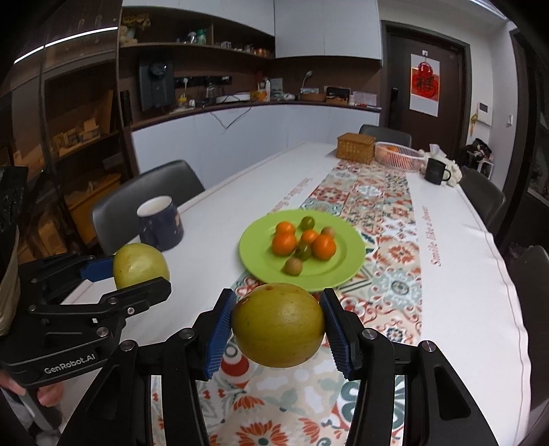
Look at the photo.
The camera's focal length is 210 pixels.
Would you say pixel column 165, row 166 sits under 0.3 metres away from the camera? nope
Nearer to camera: pixel column 216, row 142, or pixel column 180, row 253? pixel column 180, row 253
How far apart are pixel column 216, row 142 and pixel column 112, row 289 in real space, point to point, in meters? Digits only. 1.121
Checking: how far is pixel column 195, row 170 from pixel column 249, row 384, in meters? Digits only. 1.156
